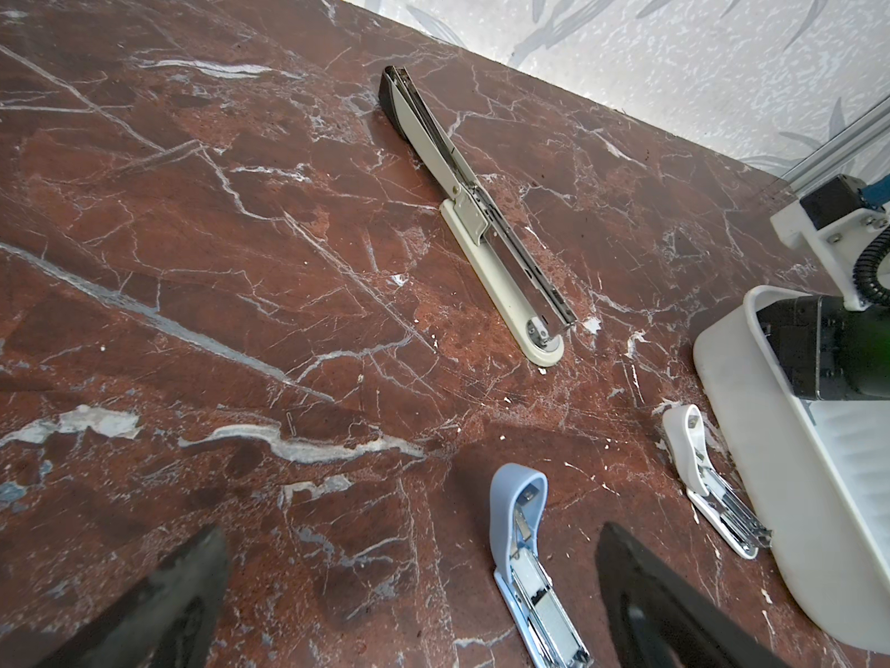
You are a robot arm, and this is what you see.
(1) Suppose a hand presses on the camera-view right side of the long stapler near (477,224) and shoves it sideways; will the long stapler near (477,224) go toward the gripper or away from the gripper? Answer in JSON.
Solution: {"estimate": "toward the gripper"}
(2) If the gripper traveled in a straight line from the camera to each object, which trip would be longer, the blue stapler near (555,646) or the long stapler near (477,224)? Answer in JSON.
Solution: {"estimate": "the long stapler"}
